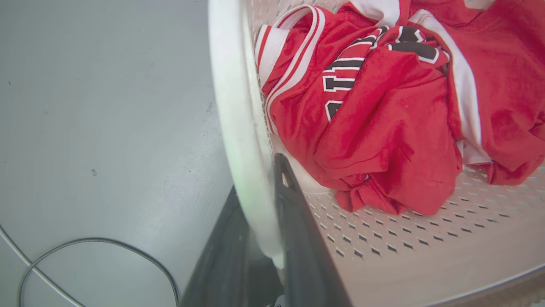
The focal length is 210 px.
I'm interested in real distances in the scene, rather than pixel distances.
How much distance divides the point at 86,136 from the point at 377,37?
359 millimetres

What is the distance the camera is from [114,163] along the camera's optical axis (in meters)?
0.263

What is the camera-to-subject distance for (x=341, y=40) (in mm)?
217

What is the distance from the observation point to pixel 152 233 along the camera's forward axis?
27.4cm

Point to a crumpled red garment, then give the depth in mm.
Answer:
(383, 128), 197 mm

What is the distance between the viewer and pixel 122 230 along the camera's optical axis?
10.67 inches

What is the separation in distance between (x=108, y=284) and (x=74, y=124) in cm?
22.0

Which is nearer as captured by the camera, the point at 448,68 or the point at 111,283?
the point at 448,68

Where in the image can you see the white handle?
[239, 128]

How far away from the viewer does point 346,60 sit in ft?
0.681

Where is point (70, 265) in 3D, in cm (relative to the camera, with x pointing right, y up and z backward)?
(-27.3, -16.4, -26.8)

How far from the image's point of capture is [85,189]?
26.2 cm

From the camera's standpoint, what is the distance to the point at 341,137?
0.674 ft

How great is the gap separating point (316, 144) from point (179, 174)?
178mm

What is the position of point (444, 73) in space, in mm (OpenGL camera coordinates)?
(177, 74, -205)

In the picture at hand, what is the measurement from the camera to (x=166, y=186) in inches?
10.64

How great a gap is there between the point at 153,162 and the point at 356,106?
0.820 ft

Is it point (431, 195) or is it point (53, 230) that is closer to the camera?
point (431, 195)
